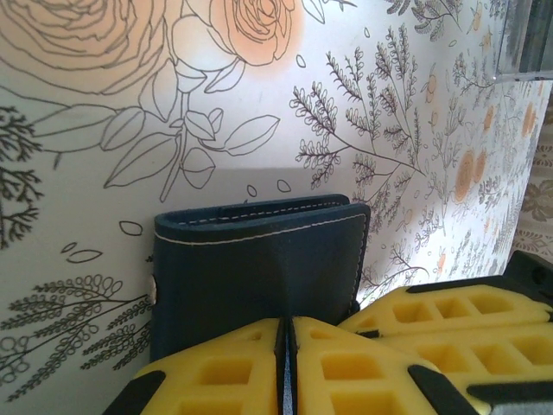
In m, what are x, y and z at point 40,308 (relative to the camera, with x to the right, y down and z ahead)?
(-0.045, 0.019, 0.062)

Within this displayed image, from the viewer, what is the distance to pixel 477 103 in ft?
0.767

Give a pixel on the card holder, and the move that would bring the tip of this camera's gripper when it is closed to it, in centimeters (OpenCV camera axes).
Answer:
(260,260), offset (-0.6, -2.2, -1.2)

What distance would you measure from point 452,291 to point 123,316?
0.099 metres

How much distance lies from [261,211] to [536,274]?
11.0 centimetres

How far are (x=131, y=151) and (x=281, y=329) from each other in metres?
0.052

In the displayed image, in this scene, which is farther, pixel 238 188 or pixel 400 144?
pixel 400 144

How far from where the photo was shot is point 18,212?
0.057 meters

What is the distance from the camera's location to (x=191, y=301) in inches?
2.88

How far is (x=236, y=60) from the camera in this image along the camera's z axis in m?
0.082

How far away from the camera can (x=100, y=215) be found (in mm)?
67

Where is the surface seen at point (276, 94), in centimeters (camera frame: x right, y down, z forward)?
(-0.1, -3.2, 9.4)

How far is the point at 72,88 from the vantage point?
5.9 centimetres

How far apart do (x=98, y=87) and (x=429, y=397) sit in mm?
78

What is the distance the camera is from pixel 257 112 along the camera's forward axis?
0.090 meters

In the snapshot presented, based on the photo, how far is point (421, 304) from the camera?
0.107 meters

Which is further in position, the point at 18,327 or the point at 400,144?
the point at 400,144

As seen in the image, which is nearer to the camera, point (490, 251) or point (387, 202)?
point (387, 202)
